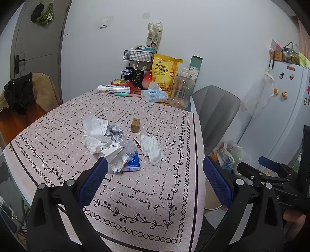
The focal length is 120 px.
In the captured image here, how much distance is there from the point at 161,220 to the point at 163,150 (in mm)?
213

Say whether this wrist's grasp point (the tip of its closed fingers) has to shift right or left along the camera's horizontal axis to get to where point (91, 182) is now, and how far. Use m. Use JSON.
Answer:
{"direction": "left", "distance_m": 0.050}

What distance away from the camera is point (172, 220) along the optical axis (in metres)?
0.182

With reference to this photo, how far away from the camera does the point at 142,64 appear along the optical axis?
0.913 m

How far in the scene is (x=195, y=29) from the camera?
0.761 meters

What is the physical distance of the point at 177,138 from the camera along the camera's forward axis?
1.406 feet

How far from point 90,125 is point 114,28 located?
1212 mm

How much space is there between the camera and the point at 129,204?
0.655 feet

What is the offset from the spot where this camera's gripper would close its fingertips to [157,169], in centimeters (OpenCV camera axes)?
(0.8, 8.3, 16.4)

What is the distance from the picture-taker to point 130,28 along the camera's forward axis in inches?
34.58

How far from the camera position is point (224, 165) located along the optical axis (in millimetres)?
980

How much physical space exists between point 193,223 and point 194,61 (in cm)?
102.7

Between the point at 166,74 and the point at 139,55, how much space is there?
32.5cm

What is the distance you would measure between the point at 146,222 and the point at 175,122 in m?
0.425

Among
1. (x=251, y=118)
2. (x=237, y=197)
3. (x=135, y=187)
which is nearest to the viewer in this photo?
(x=237, y=197)

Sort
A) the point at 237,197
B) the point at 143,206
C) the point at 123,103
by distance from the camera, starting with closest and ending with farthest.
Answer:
the point at 237,197
the point at 143,206
the point at 123,103

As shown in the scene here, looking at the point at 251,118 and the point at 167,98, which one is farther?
the point at 251,118

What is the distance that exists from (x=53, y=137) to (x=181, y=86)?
0.631 m

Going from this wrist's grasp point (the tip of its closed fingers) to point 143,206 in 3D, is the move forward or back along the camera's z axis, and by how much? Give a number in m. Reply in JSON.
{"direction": "forward", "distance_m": 0.073}

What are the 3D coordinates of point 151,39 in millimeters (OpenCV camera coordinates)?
(-30, -720, 836)

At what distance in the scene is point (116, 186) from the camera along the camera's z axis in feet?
0.755

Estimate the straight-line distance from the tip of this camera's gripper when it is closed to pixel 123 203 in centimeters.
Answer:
15.8

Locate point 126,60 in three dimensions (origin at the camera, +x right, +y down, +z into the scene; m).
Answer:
(-0.279, -0.635, 1.055)

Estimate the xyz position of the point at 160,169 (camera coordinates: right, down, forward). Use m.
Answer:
(0.014, 0.118, 0.299)

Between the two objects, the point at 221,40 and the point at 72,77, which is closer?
the point at 221,40

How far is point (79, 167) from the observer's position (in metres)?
0.241

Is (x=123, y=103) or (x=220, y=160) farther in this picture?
(x=220, y=160)
